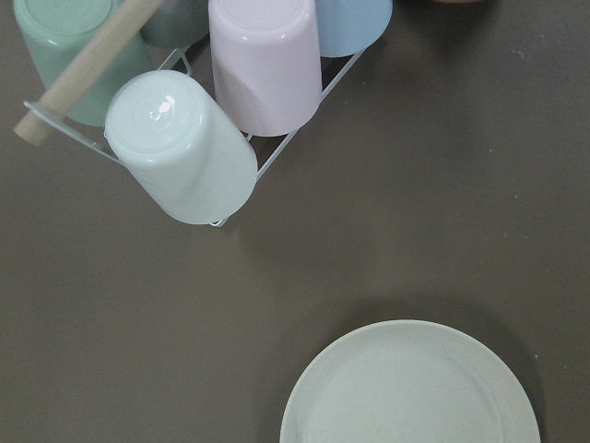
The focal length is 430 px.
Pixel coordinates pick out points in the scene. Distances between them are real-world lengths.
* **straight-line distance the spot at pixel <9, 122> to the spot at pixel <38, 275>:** 145 mm
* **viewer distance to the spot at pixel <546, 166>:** 369 mm
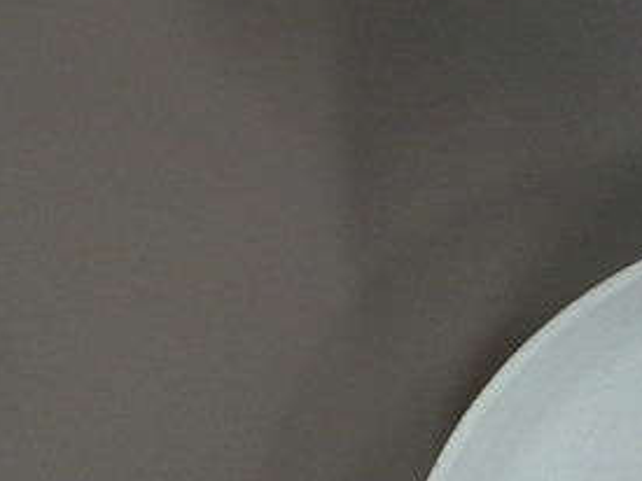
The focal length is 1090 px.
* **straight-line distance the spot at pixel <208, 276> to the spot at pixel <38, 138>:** 47 mm
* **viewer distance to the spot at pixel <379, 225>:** 240 mm
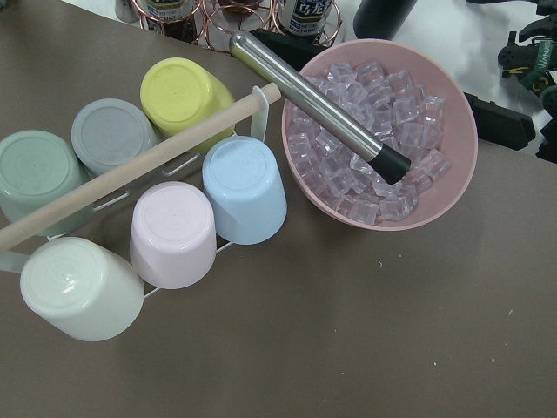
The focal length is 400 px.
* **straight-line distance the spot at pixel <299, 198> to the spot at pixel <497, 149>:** 266 mm
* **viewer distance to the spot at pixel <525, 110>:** 651 mm
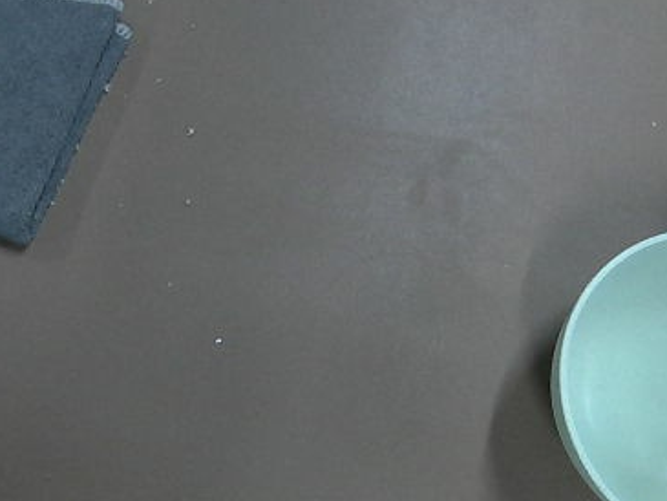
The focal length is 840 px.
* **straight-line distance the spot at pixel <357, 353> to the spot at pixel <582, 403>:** 103 mm
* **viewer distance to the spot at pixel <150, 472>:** 365 mm
